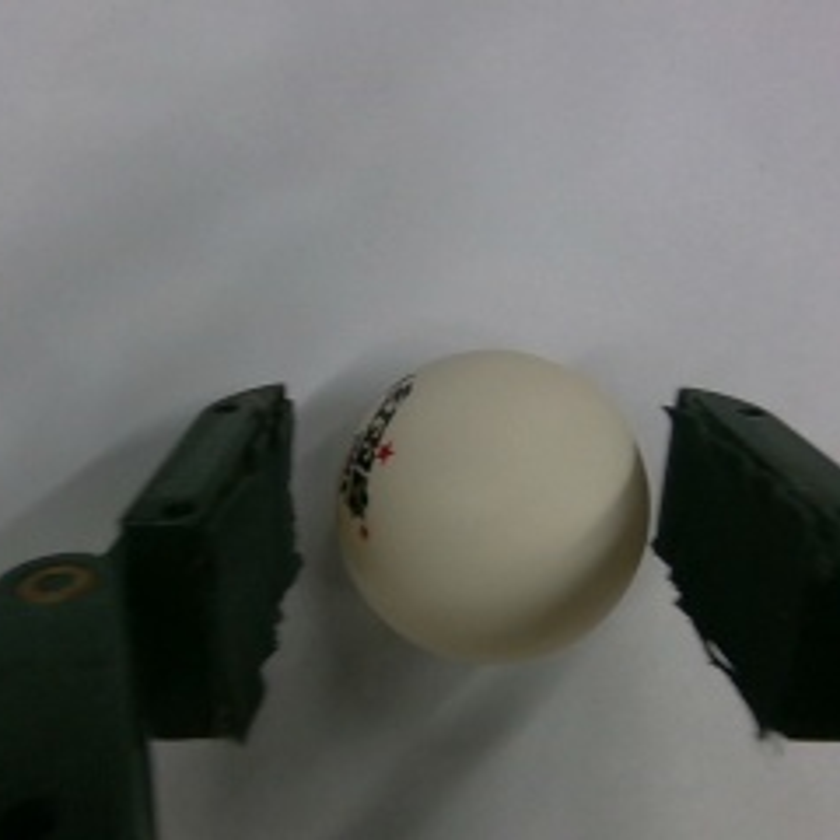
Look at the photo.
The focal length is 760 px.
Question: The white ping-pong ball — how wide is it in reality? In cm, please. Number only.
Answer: 3.3

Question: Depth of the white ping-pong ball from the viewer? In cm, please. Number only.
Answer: 8.7

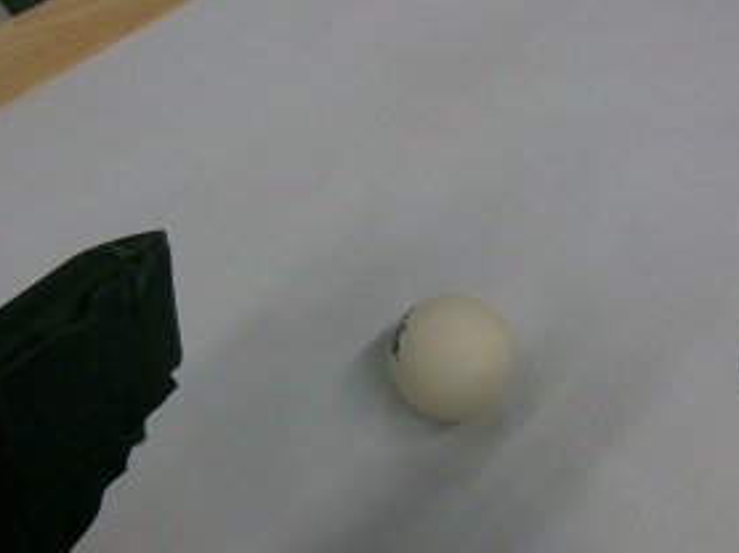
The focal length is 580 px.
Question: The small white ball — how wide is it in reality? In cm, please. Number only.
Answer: 3.7

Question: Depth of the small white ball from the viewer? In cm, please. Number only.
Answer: 16.9

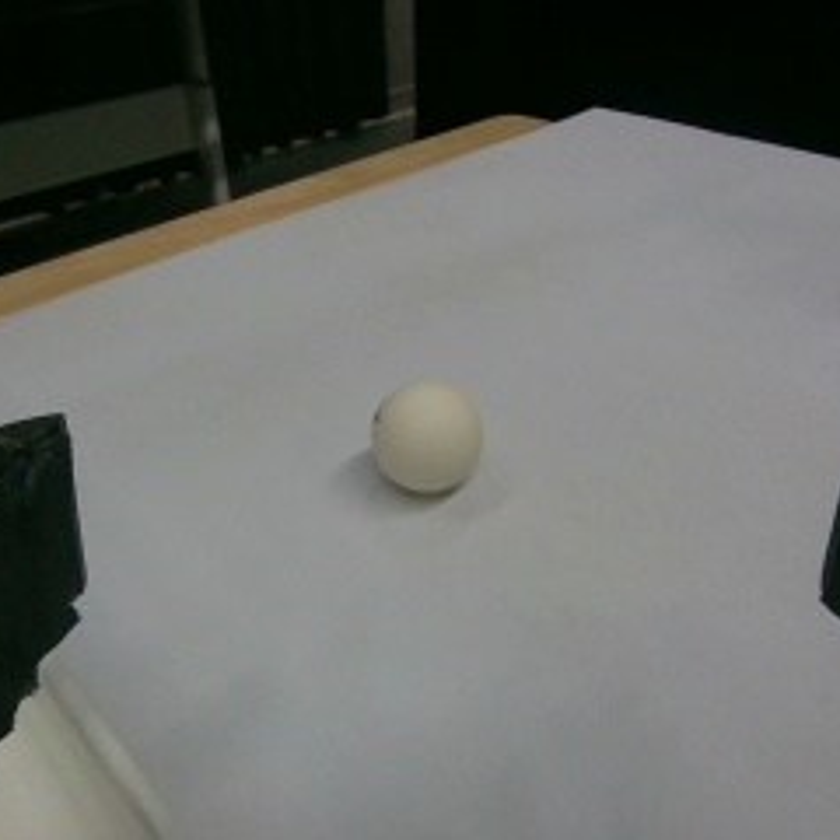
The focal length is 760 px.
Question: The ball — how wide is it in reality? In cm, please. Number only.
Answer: 3.8

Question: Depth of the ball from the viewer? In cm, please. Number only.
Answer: 25.8

